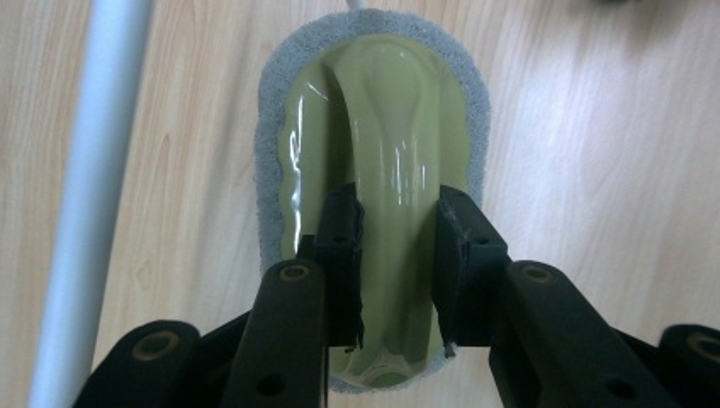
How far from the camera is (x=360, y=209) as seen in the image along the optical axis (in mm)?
94

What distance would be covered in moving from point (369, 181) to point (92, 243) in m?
0.269

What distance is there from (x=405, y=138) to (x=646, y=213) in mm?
207

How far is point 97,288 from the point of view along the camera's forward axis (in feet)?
0.896

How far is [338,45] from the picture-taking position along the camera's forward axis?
10.6cm

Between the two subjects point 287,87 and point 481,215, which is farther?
point 287,87

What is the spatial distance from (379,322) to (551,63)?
0.207m

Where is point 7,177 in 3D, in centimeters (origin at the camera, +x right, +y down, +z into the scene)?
(-26.6, -2.0, 27.6)

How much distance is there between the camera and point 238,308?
259mm

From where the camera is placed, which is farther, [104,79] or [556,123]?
[104,79]

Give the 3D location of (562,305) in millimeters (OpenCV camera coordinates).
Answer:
(35, 17, 63)

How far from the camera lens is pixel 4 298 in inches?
11.14

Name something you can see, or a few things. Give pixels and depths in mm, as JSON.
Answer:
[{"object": "oval scrubber", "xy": [382, 109], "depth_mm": 94}]

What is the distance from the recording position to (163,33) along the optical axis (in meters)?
0.254

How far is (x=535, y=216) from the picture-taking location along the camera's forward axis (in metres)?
0.230

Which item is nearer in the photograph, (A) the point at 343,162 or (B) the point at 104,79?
(A) the point at 343,162

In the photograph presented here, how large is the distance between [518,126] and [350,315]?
19.4 cm

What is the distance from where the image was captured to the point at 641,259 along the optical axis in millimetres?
223
